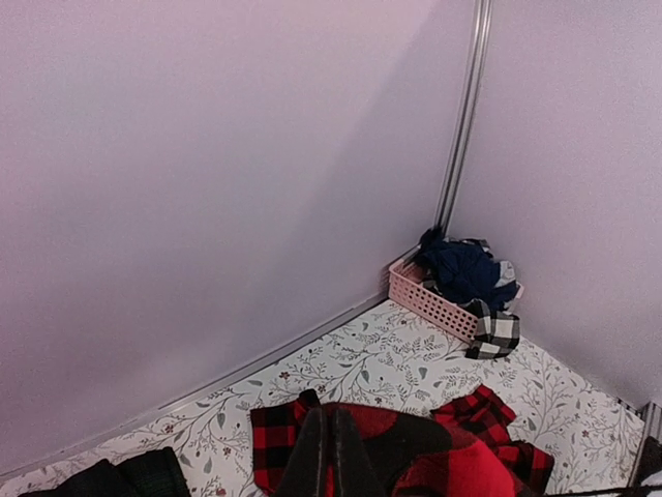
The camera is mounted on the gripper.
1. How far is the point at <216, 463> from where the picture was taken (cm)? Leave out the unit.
46.8
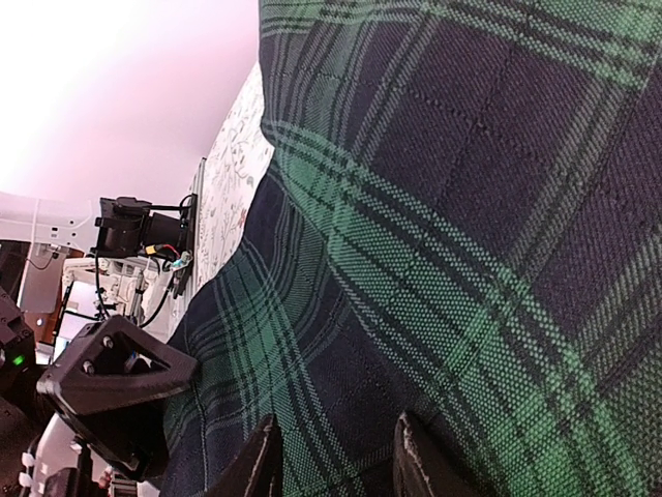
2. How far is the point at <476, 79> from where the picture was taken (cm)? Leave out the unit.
6.8
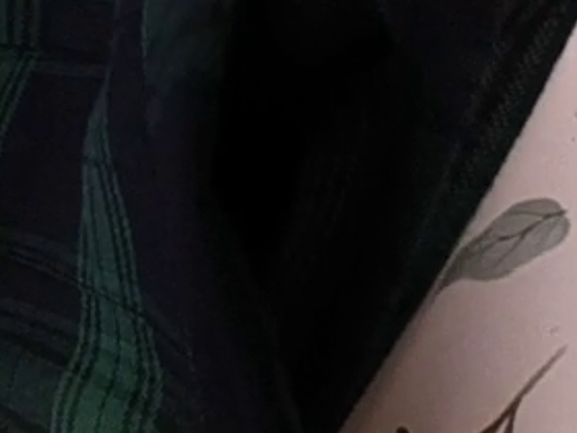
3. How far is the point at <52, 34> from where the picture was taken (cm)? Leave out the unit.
17.5
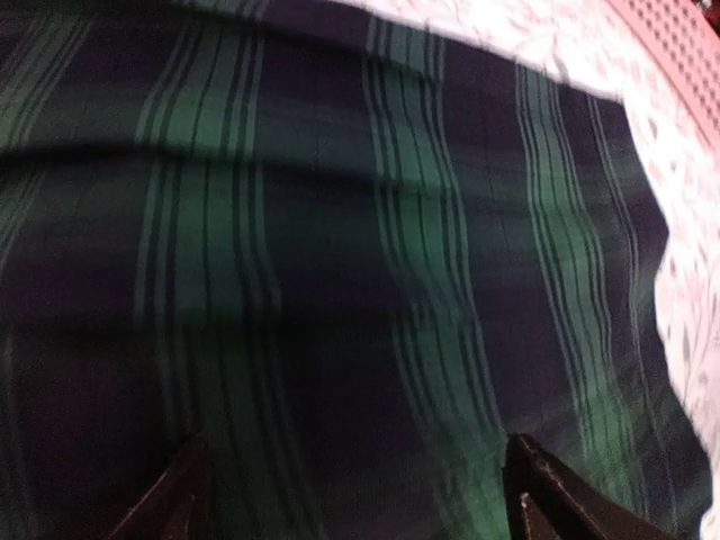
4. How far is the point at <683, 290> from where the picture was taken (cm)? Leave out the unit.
21.7
